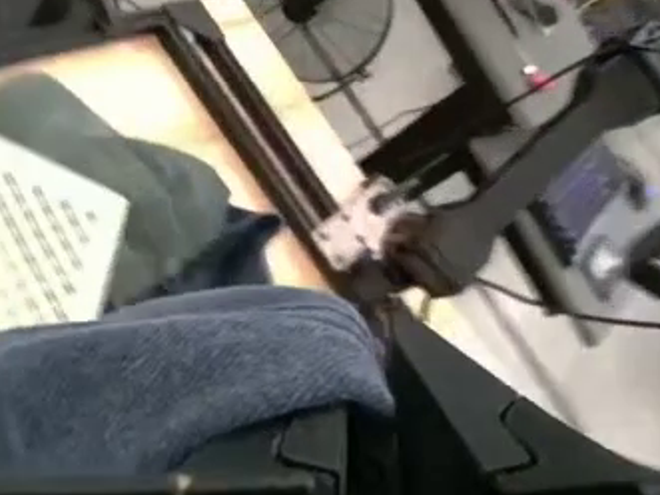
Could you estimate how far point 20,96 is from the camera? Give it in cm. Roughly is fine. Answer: 51 centimetres
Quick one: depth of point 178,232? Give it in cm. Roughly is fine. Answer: 53 centimetres
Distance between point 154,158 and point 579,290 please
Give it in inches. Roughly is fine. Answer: 29 inches
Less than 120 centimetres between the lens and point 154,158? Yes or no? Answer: yes
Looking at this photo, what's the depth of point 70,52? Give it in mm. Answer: 604 millimetres
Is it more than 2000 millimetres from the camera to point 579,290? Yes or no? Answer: no
